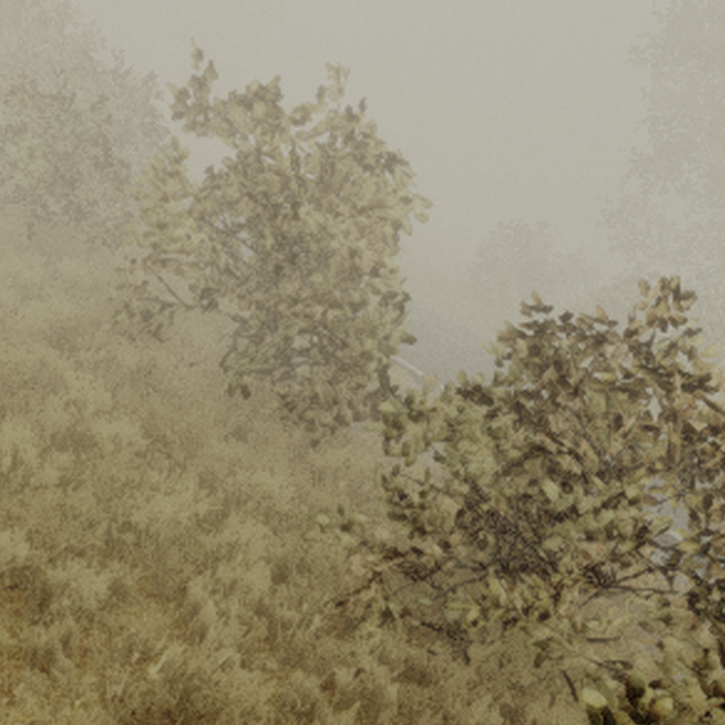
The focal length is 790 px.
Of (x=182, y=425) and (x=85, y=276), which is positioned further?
(x=85, y=276)

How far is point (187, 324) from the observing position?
1026cm

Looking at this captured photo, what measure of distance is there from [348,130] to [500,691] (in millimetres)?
5421

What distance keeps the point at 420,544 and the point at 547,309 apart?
10.7ft

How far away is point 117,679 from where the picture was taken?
13.3 feet

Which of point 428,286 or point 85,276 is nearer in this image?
point 85,276

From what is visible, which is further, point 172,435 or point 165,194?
point 165,194

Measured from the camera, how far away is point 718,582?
188 inches

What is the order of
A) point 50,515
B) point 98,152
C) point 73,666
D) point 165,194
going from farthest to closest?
point 98,152 → point 165,194 → point 50,515 → point 73,666

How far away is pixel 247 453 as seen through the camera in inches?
266

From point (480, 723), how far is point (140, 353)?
195 inches

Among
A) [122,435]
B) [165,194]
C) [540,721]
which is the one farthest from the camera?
[165,194]

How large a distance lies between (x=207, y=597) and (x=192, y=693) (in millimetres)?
904

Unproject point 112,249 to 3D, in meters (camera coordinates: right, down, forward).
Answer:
(-4.03, -1.78, 12.44)

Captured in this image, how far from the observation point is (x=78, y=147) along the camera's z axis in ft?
38.0

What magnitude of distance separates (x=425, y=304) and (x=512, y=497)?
57.0 feet

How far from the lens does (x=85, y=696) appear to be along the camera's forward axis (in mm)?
4047

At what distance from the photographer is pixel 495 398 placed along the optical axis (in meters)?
5.37

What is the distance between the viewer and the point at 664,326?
5009mm

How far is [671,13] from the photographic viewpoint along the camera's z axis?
24.0 meters

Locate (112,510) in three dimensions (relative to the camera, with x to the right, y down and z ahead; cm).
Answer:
(-178, 105, 540)

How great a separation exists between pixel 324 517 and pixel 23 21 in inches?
588

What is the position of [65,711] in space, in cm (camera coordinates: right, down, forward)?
(-151, 176, 377)
